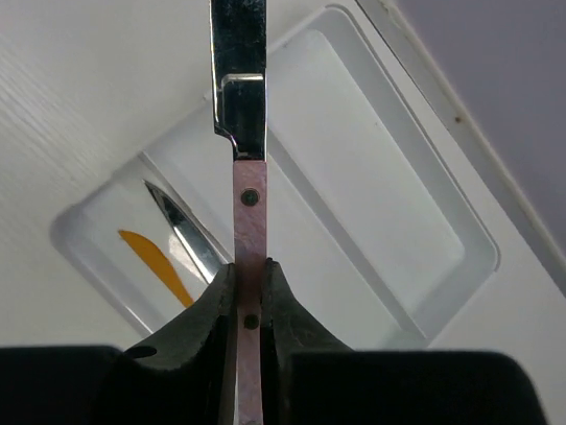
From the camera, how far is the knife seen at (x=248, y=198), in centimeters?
Roughly 12.3 cm
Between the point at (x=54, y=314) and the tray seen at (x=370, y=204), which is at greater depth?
The tray seen at (x=370, y=204)
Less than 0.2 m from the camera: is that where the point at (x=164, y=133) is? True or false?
False
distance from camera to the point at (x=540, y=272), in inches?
Roughly 17.4 in
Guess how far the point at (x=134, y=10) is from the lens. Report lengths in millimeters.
Roughly 286 mm
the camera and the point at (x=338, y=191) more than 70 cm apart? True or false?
False
